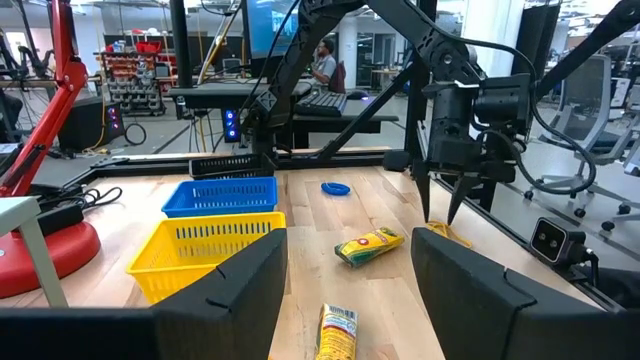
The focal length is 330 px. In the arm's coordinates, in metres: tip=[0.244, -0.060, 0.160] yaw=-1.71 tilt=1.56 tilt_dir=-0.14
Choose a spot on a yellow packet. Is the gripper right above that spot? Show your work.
Yellow packet: pixel (338, 319)
Going straight down, the gripper lands: below the image
Error right in the image ≈ 0.003 m
Error up in the image ≈ 0.131 m
Image right, in the arm's axes = (cos(yaw), sin(yaw)) = (cos(-1.71), sin(-1.71)) = (-0.139, -0.990)
Image up, in the arm's axes = (-sin(yaw), cos(yaw)) = (0.990, -0.139)
Move = error right × image right + error up × image up = 0.003 × (-0.139, -0.990) + 0.131 × (0.990, -0.139) = (0.129, -0.021) m
Goal = tip + move = (0.244, -0.060) + (0.129, -0.021) = (0.373, -0.081) m
Length of the move = √(0.129² + (-0.021)²) = 0.131 m
Lined up (within 0.02 m)? 0.131 ≥ 0.02, so no
